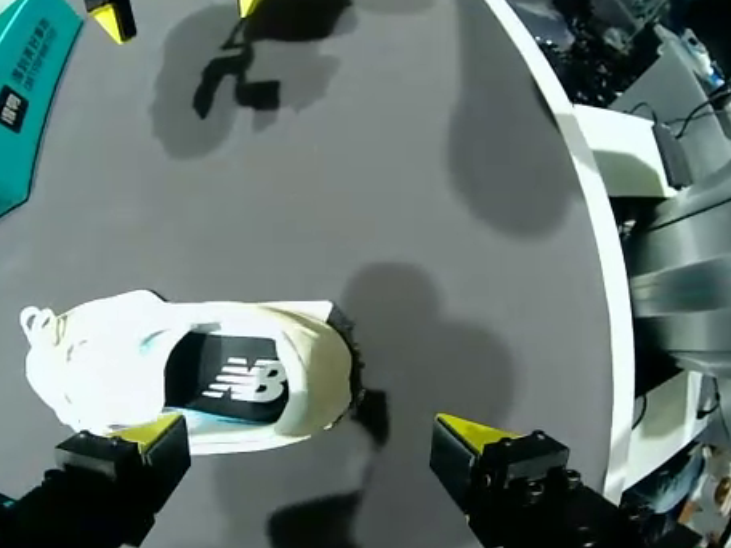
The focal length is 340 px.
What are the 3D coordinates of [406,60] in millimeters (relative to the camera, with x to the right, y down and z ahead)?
(48, -219, 296)

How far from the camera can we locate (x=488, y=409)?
249mm

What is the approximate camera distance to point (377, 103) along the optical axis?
11.21 inches

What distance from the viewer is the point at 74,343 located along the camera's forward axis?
164mm

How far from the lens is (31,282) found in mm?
238

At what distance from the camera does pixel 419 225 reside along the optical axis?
0.881 ft

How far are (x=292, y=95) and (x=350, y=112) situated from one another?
0.191 ft

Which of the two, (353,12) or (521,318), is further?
(353,12)

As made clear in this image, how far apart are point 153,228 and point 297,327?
19.4cm

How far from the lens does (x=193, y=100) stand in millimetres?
278

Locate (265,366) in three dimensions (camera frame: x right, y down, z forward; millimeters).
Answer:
(-65, 60, 210)

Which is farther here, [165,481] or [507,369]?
[507,369]

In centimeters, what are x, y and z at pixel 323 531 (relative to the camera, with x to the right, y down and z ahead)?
(-2.9, 21.6, 22.4)

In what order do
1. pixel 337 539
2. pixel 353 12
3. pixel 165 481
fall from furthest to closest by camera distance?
pixel 353 12 → pixel 337 539 → pixel 165 481

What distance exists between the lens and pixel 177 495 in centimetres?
21.9

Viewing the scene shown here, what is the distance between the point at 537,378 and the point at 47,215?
0.528m

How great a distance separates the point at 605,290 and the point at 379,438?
254 millimetres

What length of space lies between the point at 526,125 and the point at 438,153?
0.111 m

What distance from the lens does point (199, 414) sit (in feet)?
0.613

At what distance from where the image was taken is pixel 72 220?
0.252 m

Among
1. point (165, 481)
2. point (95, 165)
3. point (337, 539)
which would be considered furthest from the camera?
point (95, 165)

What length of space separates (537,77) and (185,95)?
38.7 cm

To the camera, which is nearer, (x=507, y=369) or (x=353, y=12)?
(x=507, y=369)
